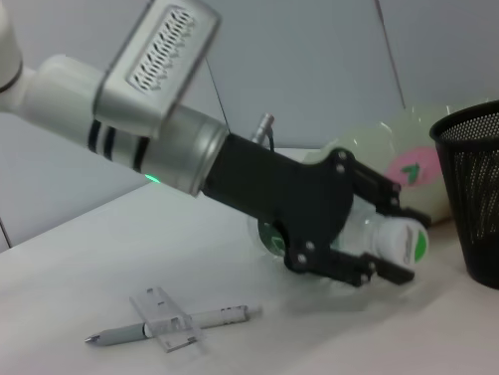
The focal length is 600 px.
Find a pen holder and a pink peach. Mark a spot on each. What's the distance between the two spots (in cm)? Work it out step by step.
Pen holder: at (480, 196), depth ≈ 37.5 cm
Pink peach: at (412, 168), depth ≈ 50.0 cm
Difference across the image ≈ 1.1 cm
Depth difference = 50.0 - 37.5 = 12.5 cm
Straight-line distance = sqrt(difference across the image^2 + depth difference^2) = sqrt(1.1^2 + 12.5^2) = 12.5 cm
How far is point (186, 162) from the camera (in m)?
0.371
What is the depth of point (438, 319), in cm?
37.9
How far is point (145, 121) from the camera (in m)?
0.331
